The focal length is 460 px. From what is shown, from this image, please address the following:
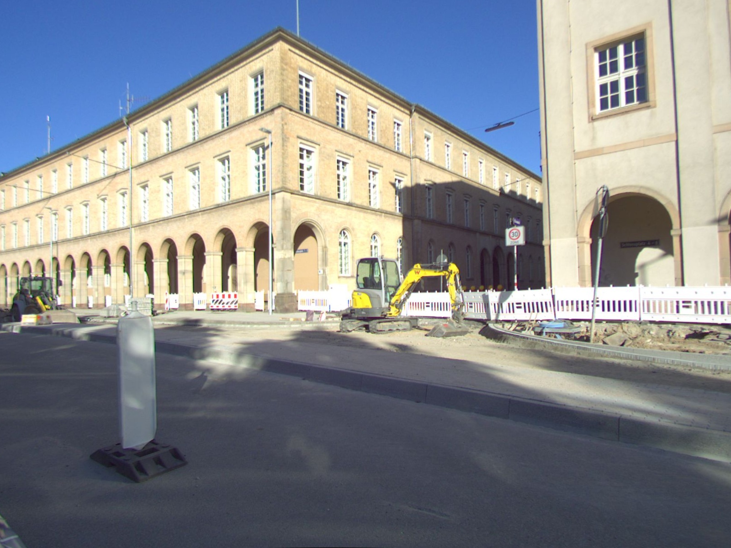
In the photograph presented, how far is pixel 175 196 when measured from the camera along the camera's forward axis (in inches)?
1115

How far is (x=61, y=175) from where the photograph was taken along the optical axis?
3861cm

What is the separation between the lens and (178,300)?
2794 cm

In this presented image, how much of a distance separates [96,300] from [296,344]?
30.2 meters

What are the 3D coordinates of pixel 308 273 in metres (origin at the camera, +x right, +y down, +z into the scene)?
(-3.20, -0.04, 25.37)

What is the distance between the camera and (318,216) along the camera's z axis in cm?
2420

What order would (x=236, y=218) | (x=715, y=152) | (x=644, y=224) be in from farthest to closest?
(x=236, y=218), (x=644, y=224), (x=715, y=152)

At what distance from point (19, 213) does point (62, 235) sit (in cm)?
1013

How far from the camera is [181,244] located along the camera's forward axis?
27.8m

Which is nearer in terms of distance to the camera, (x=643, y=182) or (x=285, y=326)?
(x=643, y=182)

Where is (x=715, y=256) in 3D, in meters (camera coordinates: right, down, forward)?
(8.95, -0.44, 12.38)

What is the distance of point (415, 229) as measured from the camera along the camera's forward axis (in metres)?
32.0

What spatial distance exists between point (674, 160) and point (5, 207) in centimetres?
5687

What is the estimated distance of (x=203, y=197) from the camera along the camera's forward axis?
2641 cm

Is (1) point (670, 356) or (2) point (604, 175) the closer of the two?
(1) point (670, 356)

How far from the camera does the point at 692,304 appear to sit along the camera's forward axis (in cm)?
1260

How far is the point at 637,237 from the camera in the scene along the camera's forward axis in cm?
1594

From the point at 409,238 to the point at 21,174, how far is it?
39.5 metres

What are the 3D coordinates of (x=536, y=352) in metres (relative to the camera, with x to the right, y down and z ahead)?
(3.54, 1.59, 9.76)

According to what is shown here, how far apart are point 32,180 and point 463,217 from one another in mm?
40773

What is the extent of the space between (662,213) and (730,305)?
4.42 m

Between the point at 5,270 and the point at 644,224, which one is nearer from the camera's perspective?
the point at 644,224

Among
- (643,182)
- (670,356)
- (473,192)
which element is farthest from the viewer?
(473,192)
